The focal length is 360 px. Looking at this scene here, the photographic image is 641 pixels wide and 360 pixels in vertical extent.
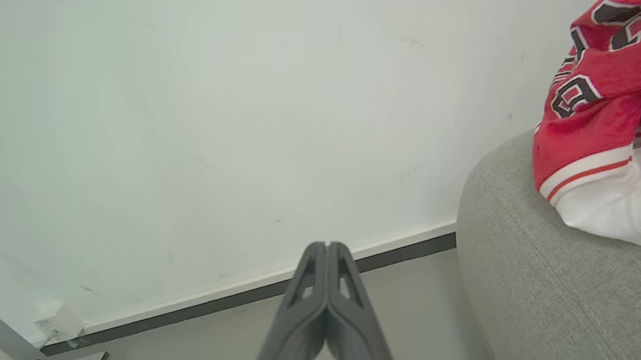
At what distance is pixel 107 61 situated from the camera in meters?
0.613

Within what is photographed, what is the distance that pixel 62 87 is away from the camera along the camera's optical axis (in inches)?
25.00

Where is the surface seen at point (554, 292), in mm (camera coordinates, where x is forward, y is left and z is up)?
(235, -167, -80)

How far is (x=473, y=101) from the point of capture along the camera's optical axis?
611mm

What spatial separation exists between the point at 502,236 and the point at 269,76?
1.474 ft

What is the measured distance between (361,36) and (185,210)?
478 mm

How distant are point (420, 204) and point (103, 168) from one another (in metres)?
0.633

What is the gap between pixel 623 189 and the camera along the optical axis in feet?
0.731

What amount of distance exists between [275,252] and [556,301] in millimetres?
616

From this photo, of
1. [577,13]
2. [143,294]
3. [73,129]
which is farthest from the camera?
[143,294]

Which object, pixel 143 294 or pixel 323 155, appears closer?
pixel 323 155

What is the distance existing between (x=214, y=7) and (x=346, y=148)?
0.994 ft

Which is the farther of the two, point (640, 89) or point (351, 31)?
point (351, 31)

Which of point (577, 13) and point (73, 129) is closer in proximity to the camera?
point (577, 13)

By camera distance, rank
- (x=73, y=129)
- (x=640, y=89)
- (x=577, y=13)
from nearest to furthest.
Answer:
(x=640, y=89), (x=577, y=13), (x=73, y=129)

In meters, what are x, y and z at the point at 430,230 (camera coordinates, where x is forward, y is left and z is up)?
(0.723, -0.230, -0.105)

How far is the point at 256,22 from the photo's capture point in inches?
22.68

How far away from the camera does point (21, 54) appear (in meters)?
0.612

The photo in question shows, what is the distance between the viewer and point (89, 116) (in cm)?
65.7

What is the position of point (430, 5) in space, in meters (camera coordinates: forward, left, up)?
(0.553, -0.162, 0.259)

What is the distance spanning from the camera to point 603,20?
0.242m

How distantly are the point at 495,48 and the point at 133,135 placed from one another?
641 mm

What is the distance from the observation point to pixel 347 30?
0.575m
